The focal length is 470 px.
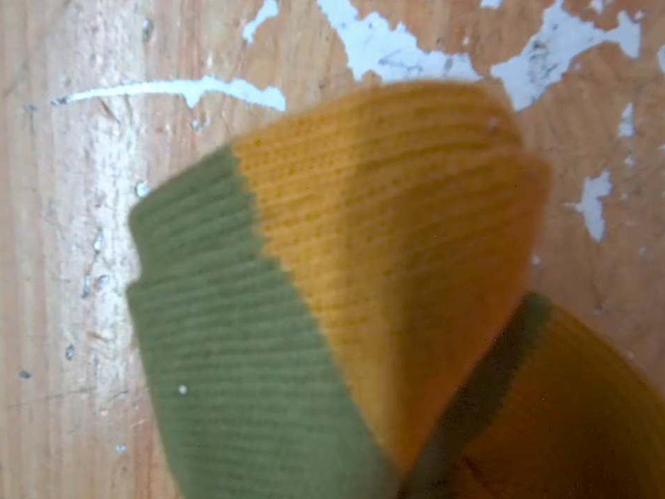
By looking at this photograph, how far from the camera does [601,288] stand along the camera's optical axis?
0.392 feet

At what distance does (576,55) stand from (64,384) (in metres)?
0.140

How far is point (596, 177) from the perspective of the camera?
4.58 inches

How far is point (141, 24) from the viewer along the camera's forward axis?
0.335ft

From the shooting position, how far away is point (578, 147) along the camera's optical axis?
0.115 m

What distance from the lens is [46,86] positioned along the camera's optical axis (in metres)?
0.101

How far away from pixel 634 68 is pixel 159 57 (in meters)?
0.106

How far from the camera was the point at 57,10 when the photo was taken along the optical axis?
0.100 m

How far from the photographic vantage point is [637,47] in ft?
0.373

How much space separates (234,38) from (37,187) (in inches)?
2.22

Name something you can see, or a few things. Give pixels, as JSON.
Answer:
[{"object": "olive green sock", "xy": [257, 388]}]

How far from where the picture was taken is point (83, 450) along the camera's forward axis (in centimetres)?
11.2

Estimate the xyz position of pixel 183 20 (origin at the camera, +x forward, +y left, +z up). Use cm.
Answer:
(10.3, 3.4, 4.8)

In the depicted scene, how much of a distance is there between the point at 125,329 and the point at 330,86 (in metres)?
0.072

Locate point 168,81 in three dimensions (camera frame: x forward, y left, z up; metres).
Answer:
(0.104, 0.038, 0.036)
